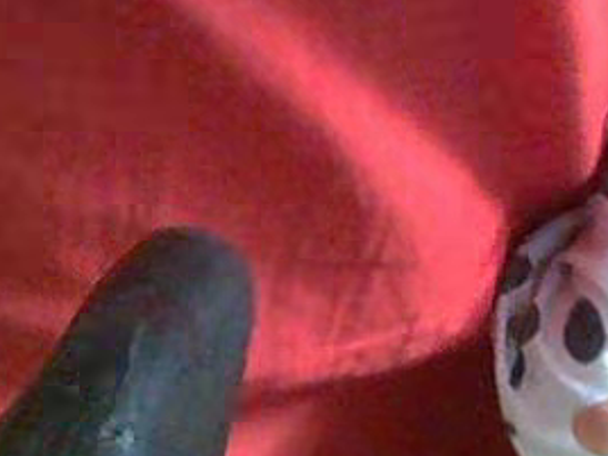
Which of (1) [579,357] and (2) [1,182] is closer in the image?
(2) [1,182]

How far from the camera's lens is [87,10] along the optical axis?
12.2cm

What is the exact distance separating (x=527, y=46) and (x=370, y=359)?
0.112m

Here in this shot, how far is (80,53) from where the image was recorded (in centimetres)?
12.9

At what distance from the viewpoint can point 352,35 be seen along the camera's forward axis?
0.491 ft

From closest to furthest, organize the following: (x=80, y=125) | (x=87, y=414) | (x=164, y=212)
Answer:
(x=87, y=414) → (x=80, y=125) → (x=164, y=212)

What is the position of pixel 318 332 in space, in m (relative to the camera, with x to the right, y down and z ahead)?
(0.003, 0.026, 0.231)

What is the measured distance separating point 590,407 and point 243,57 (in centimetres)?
19.6

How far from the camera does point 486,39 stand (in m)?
0.172

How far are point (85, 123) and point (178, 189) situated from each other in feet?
0.083

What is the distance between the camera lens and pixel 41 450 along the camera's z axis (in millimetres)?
65

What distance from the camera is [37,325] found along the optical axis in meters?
0.175

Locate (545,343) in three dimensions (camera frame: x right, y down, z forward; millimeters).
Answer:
(78, 38, 292)

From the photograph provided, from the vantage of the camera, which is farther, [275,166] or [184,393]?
[275,166]

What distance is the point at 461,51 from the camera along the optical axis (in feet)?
0.562

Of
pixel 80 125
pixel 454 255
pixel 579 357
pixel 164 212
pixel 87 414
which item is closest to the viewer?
pixel 87 414

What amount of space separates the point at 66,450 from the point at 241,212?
4.42 inches

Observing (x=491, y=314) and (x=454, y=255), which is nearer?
(x=454, y=255)

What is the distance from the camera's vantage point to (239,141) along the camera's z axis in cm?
15.8

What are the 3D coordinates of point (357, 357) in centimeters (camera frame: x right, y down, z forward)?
(1.4, 3.6, 25.6)

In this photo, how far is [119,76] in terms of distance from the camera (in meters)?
0.135

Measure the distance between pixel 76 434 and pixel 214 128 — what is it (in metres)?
0.092

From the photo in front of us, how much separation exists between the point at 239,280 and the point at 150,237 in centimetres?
1.1
